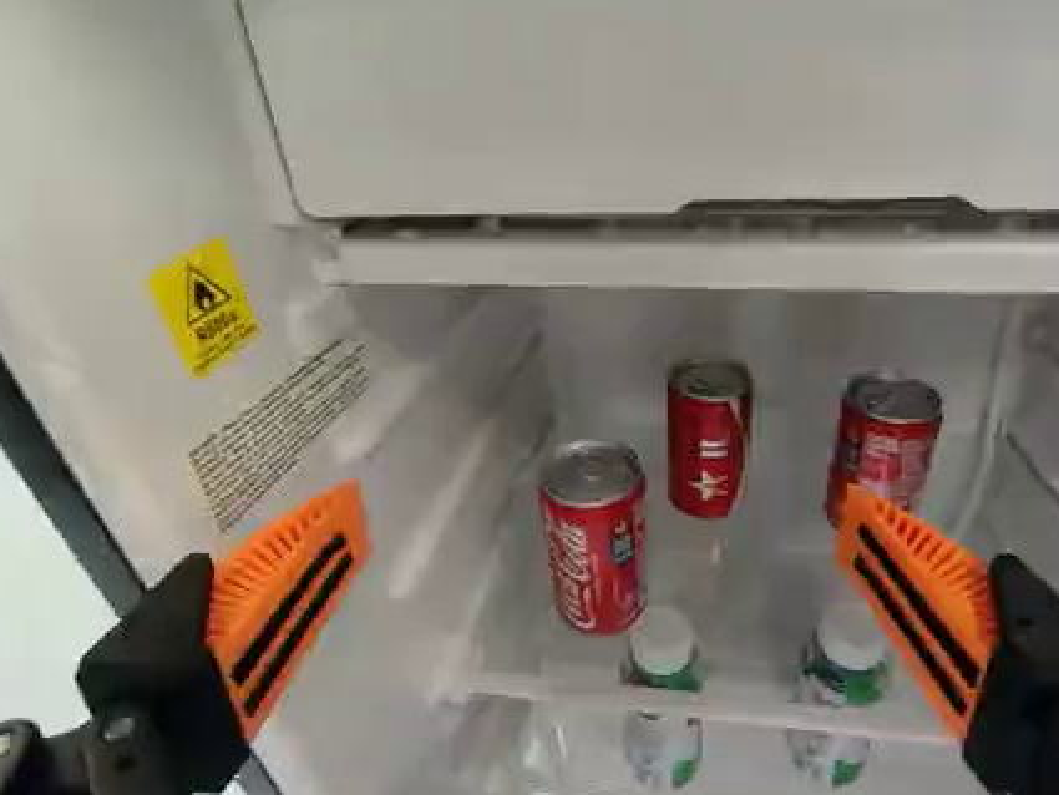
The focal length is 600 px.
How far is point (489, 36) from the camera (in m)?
0.162
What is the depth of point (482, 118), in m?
0.173
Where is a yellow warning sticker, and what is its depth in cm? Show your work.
Position in the image: (198, 290)
Endpoints: (182, 255), (231, 354)
Size in the image = √((231 - 182)² + (354 - 255)²) = 110 px
Actual size ≈ 3.2 cm
Distance from the camera = focal length × actual size / size in the image = 600 × 3.2 / 110 = 17.5 cm
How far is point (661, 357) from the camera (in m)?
0.511
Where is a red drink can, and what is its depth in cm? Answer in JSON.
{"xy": [890, 419], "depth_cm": 35.0}
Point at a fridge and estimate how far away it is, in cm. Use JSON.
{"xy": [347, 108], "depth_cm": 17.6}
